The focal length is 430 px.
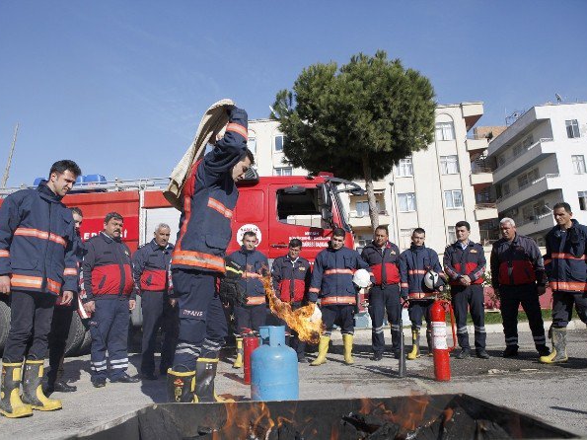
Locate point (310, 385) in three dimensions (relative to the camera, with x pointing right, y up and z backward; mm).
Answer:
(187, -1852, -4845)

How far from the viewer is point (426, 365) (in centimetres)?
607

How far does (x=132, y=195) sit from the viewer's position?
8.67 m

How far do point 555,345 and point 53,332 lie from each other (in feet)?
20.6

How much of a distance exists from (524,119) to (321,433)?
136 feet

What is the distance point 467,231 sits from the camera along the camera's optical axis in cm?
698

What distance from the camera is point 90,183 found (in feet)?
29.7

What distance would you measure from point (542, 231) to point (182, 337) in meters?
37.9

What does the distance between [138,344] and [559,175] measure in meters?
35.2

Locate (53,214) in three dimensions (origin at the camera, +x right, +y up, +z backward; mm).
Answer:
(-2317, 53, -4122)

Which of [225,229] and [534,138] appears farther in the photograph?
[534,138]

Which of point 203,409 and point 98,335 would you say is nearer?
point 203,409

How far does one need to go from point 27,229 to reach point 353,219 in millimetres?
29305

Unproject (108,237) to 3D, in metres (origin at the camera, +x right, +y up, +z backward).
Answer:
(-2.46, -0.23, -5.66)

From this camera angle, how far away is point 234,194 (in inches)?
140

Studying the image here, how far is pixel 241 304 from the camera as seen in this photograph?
21.8 ft

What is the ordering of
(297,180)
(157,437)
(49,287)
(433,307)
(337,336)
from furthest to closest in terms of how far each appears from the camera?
(337,336), (297,180), (433,307), (49,287), (157,437)

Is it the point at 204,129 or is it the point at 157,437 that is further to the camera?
the point at 204,129

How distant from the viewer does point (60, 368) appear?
16.0ft

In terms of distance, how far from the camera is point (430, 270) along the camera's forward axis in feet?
22.3

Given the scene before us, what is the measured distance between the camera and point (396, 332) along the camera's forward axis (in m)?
6.92

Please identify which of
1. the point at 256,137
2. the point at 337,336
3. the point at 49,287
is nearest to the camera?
the point at 49,287

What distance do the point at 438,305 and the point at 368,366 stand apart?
1.61 metres
